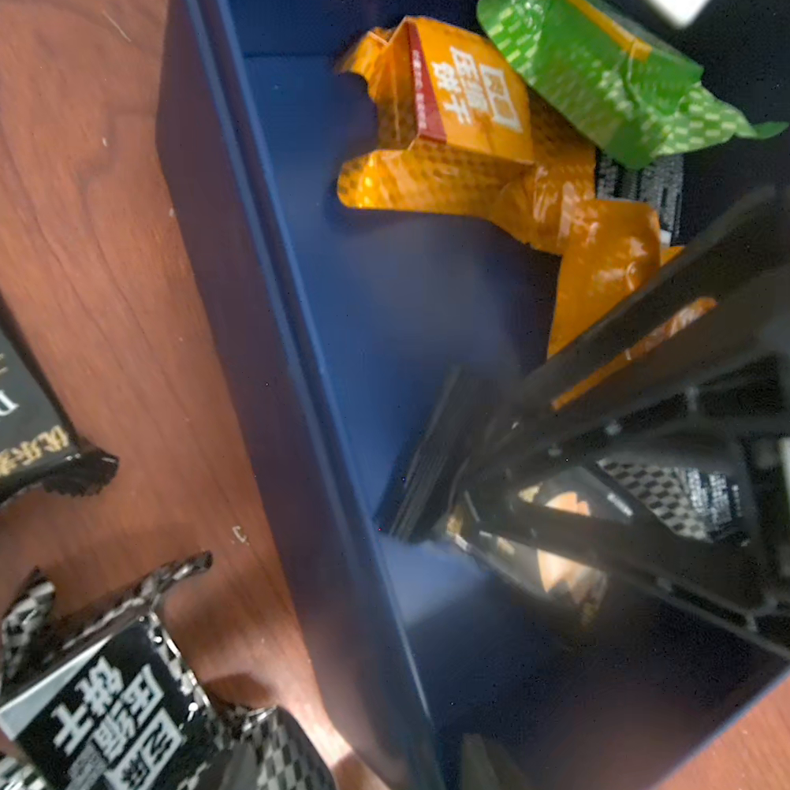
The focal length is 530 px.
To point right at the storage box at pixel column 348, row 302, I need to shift 0.1 in left and 2.3 in up.
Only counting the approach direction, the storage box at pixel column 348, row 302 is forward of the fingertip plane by 3.6 in.
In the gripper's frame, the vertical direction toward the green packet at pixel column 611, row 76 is up.
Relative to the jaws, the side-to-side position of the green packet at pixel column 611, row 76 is 2.7 in right.
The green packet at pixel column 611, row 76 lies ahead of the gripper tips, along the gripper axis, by 4.4 in.
